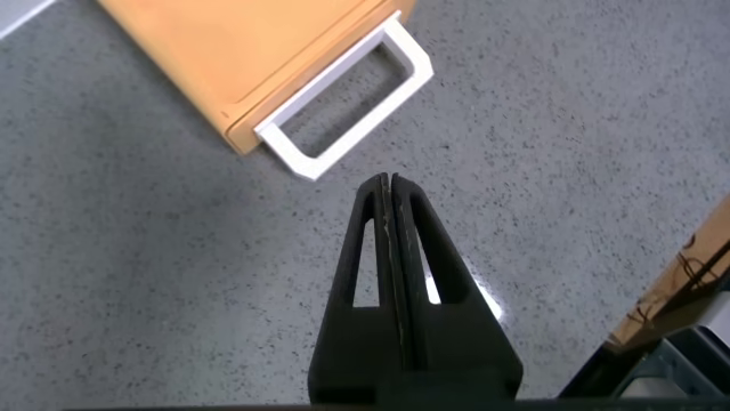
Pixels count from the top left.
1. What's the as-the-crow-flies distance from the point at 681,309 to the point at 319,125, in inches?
18.0
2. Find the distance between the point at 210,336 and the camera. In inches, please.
11.9
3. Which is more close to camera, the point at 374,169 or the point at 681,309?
point at 374,169
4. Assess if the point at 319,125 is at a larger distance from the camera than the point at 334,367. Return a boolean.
True
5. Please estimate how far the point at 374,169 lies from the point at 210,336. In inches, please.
7.8
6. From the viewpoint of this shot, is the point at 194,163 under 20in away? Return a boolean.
True
